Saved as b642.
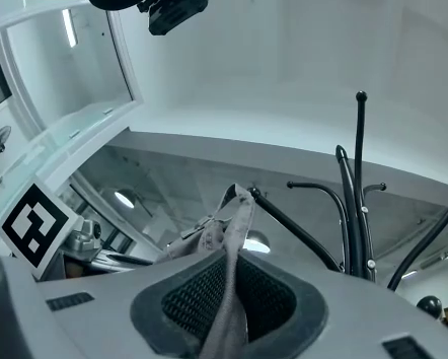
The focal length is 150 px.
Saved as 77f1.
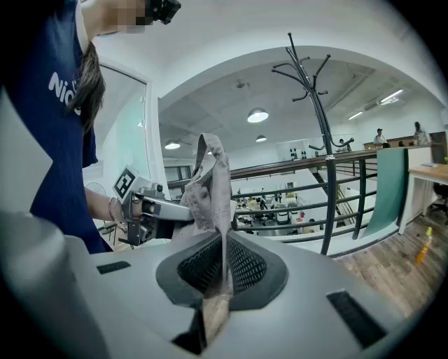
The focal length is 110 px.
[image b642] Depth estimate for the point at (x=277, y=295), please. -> about 68 millimeters
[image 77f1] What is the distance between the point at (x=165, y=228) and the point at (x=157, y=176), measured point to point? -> about 1018 millimeters
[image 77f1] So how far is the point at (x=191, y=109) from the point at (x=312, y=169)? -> about 6776 millimeters
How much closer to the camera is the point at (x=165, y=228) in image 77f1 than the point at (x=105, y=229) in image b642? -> 4292 millimeters
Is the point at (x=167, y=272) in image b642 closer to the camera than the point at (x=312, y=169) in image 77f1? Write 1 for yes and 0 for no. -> 1
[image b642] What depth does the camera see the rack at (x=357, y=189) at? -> about 224 millimeters
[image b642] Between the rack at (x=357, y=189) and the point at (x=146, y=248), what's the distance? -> about 6905 millimeters
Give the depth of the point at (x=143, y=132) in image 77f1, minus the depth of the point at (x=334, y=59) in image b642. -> -250 millimeters
